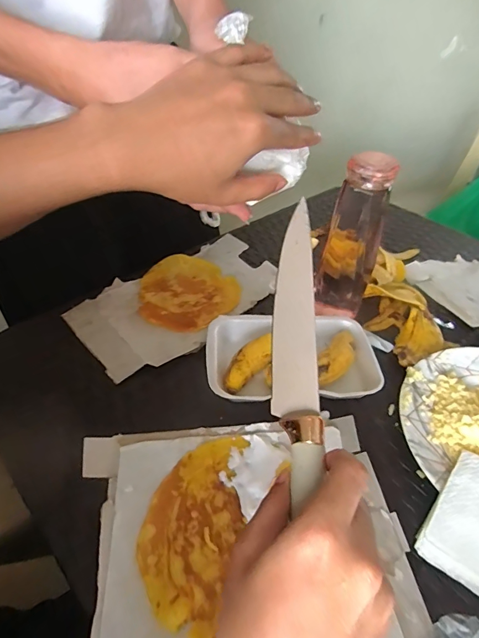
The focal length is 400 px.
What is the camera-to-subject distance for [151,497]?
328 millimetres

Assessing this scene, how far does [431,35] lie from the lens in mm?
1272

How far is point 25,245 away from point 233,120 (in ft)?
1.159

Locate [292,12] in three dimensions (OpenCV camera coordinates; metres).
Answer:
(0.147, -0.842, 1.102)

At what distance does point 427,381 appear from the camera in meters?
0.420

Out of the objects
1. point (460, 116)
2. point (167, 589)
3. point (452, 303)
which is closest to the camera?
point (167, 589)

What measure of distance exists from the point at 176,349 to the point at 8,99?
29.7 centimetres

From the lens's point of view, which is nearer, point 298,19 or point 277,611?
point 277,611

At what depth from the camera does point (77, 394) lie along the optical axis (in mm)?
407

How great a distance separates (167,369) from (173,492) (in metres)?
0.136

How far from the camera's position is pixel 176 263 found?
0.566 meters

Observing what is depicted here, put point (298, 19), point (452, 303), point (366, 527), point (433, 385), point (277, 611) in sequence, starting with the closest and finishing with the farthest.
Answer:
1. point (277, 611)
2. point (366, 527)
3. point (433, 385)
4. point (452, 303)
5. point (298, 19)

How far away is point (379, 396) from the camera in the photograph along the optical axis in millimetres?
421

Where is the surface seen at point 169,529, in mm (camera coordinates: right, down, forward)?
(-54, 163, 310)

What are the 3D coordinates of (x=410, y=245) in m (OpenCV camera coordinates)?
(0.274, -0.119, 0.643)

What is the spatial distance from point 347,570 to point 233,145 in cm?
24.5

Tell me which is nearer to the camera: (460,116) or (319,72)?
(319,72)

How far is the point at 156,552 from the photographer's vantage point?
29.8 centimetres

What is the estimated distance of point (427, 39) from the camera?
1.280m

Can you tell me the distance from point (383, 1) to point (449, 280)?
1031 mm

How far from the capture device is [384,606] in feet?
0.603

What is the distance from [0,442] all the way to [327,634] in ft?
1.042

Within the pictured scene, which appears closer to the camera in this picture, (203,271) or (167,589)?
(167,589)
